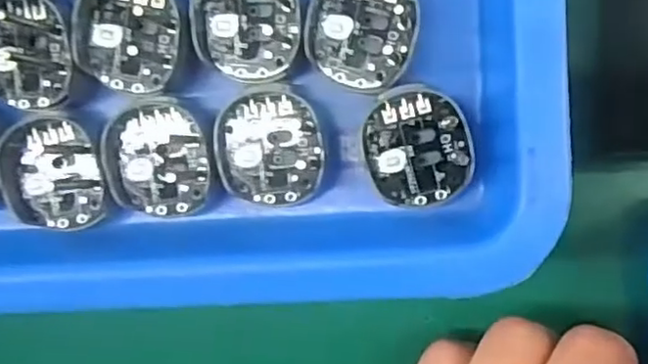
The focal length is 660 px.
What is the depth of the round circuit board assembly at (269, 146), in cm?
15.2
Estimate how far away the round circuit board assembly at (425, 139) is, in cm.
15.4
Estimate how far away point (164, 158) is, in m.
0.152
